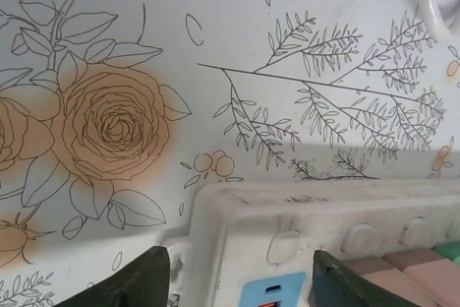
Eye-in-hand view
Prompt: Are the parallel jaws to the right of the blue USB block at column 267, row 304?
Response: no

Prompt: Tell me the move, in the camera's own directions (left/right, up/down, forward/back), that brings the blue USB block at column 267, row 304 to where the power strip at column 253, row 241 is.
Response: left by 0.7cm, up by 2.9cm, back by 1.8cm

